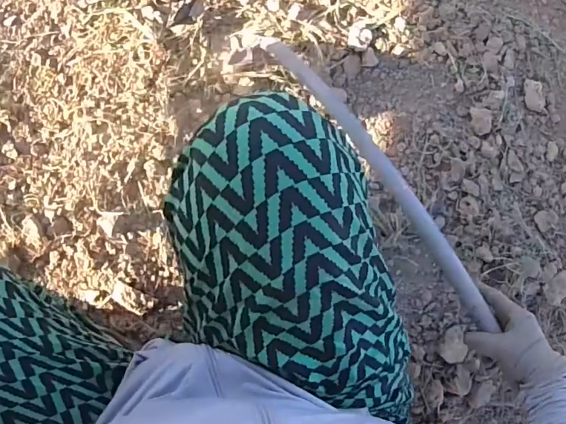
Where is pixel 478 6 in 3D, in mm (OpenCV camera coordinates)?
(377, -381, 749)

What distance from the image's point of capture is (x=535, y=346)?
449 mm

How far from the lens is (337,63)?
0.714 metres

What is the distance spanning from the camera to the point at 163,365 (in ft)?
1.222

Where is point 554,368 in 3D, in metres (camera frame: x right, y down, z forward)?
(0.301, 0.176, 0.419)

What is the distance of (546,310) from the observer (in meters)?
0.746

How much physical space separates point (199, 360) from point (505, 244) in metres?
0.585

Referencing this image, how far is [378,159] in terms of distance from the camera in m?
0.582

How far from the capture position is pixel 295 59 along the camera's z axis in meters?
0.659

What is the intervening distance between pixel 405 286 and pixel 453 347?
0.135 meters

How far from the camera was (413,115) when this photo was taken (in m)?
0.739

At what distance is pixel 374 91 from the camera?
2.429 ft

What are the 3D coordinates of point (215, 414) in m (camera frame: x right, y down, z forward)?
(-0.039, 0.125, 0.260)

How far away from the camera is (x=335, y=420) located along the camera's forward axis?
277mm
